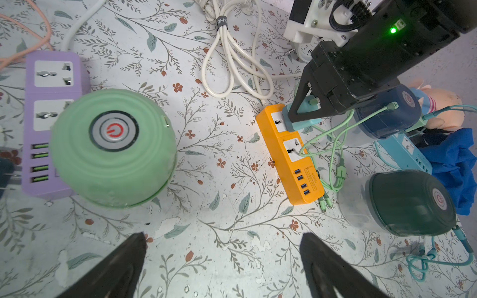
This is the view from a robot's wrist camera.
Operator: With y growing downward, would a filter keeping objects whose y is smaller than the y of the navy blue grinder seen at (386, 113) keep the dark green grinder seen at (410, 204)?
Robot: no
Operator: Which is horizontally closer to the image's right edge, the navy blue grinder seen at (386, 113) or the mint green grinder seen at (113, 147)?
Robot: the navy blue grinder
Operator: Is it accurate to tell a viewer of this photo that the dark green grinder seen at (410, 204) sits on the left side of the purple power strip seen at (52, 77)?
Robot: no
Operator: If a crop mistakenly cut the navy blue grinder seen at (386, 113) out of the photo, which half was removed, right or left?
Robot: right
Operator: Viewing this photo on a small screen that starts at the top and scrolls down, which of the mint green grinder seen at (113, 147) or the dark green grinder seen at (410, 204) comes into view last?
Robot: the dark green grinder
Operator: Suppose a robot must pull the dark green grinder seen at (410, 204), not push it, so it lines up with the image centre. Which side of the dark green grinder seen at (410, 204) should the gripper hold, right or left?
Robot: left
